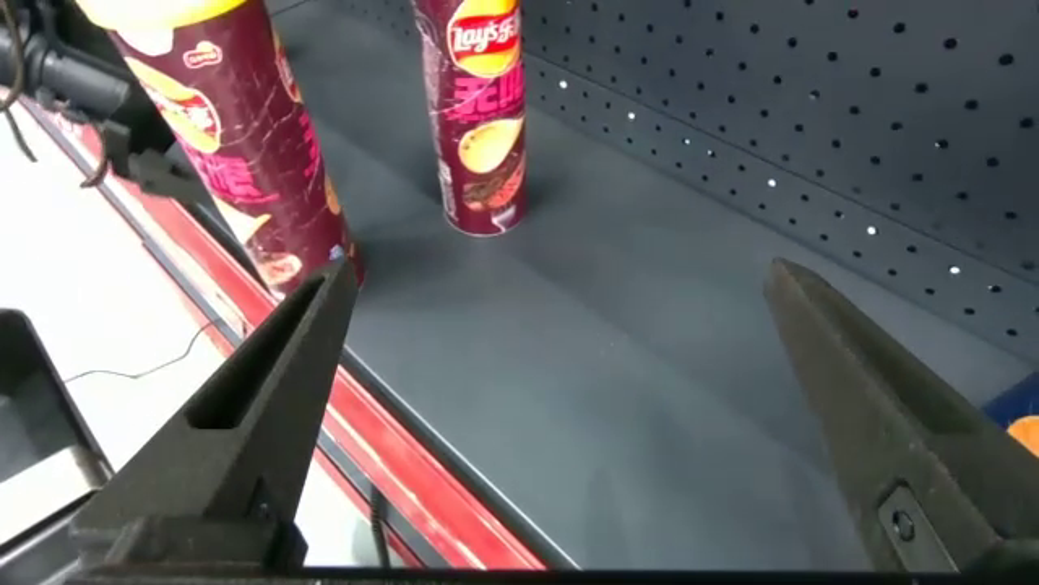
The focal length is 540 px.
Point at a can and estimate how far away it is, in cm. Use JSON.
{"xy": [466, 26], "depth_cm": 26.6}
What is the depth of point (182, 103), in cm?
22.6
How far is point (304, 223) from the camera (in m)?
0.297
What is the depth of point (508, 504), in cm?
27.5
